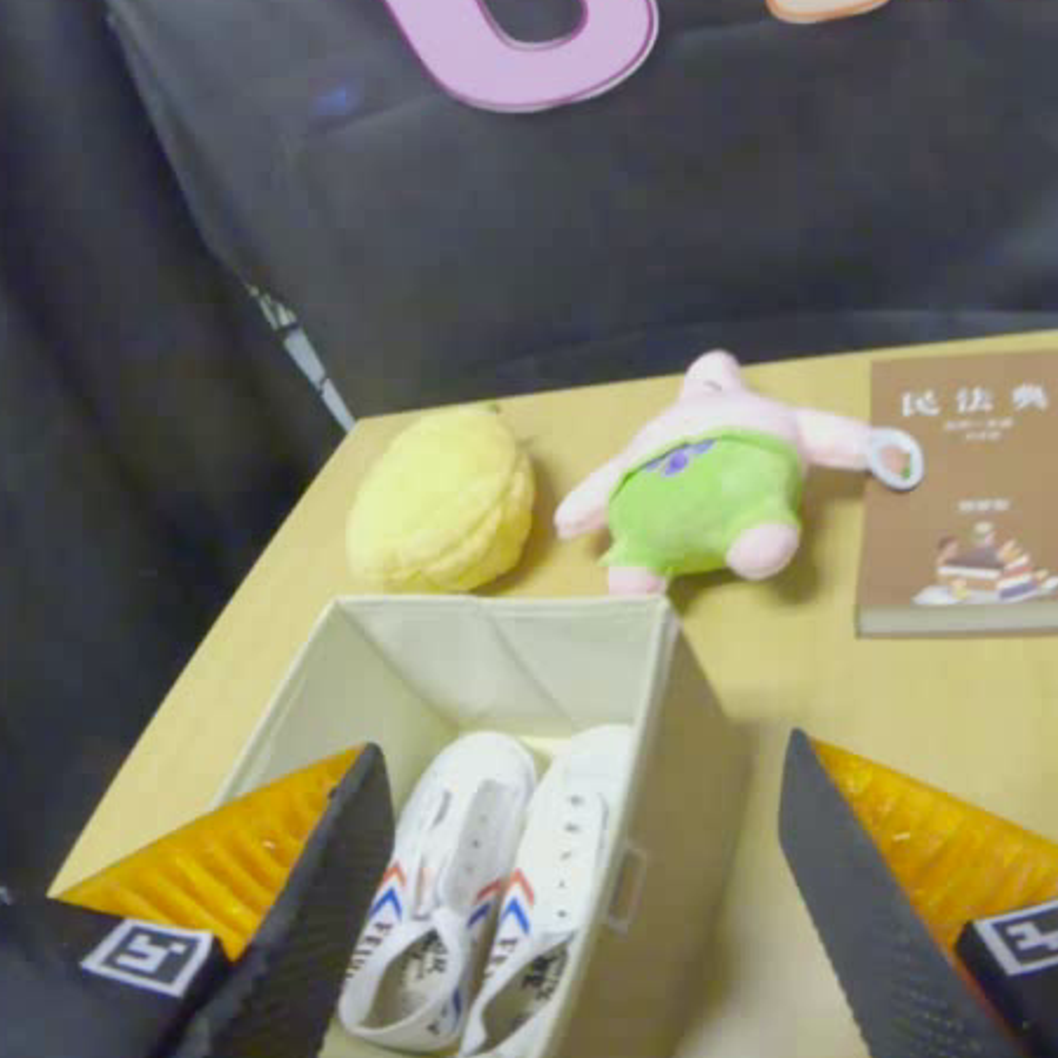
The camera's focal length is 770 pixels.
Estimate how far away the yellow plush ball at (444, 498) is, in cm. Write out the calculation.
True size: about 15.0 cm
Edges: (353, 498), (537, 498)
Size in the image = 537 - 353 = 184 px
Distance = focal length * true size / size in the image = 770 * 15.0 / 184 = 62.8 cm
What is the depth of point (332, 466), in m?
0.85
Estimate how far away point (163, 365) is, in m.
0.80
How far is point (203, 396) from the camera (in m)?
0.85
